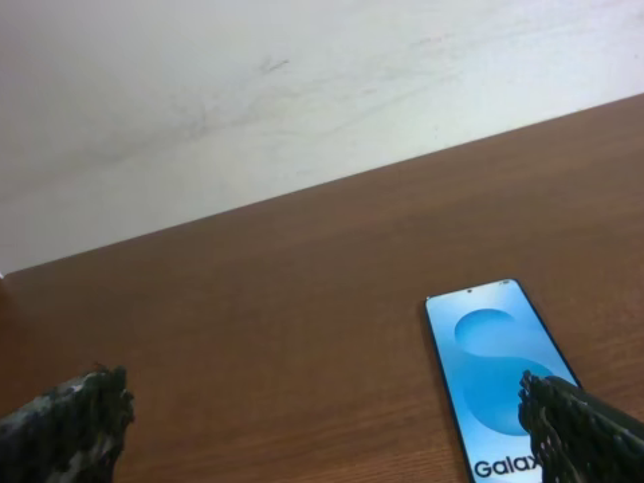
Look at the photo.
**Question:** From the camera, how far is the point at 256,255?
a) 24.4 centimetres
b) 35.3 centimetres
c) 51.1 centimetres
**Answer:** c

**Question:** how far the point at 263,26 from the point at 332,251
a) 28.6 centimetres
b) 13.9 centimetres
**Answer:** a

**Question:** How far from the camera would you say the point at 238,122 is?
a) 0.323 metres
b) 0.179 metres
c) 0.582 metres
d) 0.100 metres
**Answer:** c

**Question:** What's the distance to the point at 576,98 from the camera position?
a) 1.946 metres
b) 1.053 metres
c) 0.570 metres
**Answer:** c

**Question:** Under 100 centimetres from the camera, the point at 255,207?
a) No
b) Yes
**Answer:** b

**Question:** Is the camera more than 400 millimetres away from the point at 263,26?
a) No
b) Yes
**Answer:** b

